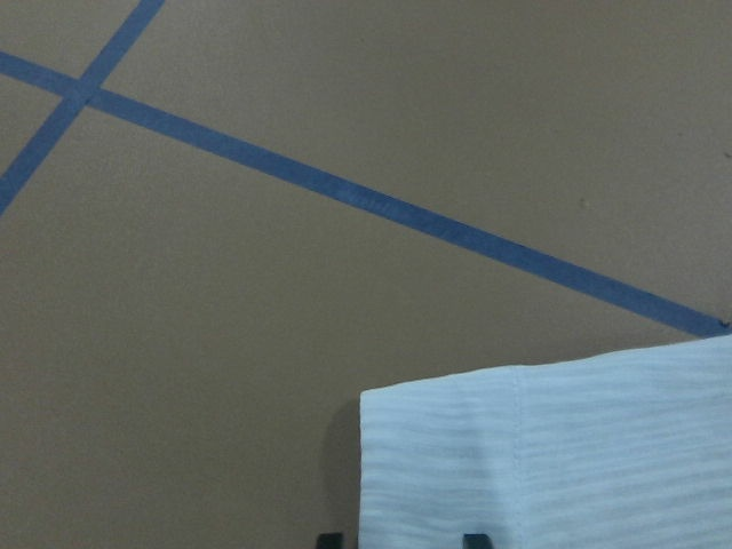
Question: Distance from the spot at (357, 100) to the spot at (304, 504) in mm?
Answer: Roughly 157 millimeters

Question: Tell me which of the spot at (232, 381) and the spot at (395, 86) sits nearer to the lens.
Answer: The spot at (232, 381)

Question: Which has more distance from the camera: the spot at (30, 379) or the spot at (357, 100)?
Answer: The spot at (357, 100)

Question: What's the camera's distance to the spot at (666, 42) in mm?
Answer: Roughly 245 millimeters

Question: Depth to the spot at (304, 504), please. In mm, please.
Answer: Roughly 165 millimeters

Question: Is the camera more than 430 millimeters away from the spot at (323, 243)?
Answer: No

